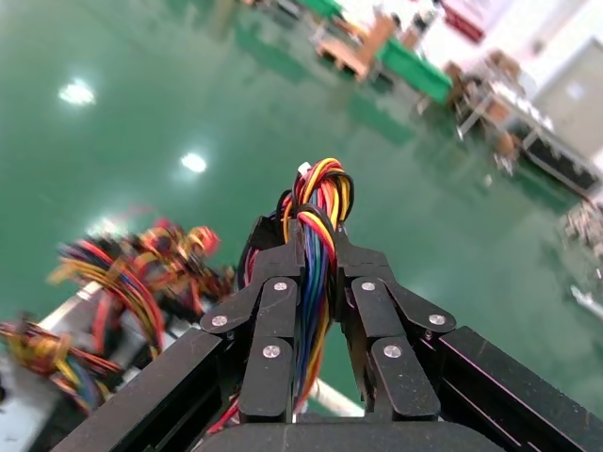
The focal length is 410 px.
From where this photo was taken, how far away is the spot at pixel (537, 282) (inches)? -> Estimated at 160.4 inches.
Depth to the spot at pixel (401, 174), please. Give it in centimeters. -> Approximately 410.8 centimeters.
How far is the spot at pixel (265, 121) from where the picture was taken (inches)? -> Around 129.0 inches.
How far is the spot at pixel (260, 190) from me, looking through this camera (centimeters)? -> I'd say 253.7 centimeters.
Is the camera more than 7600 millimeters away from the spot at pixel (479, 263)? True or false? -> False
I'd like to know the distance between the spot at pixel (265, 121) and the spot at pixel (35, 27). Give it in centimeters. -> Around 161.4 centimeters, point to point.
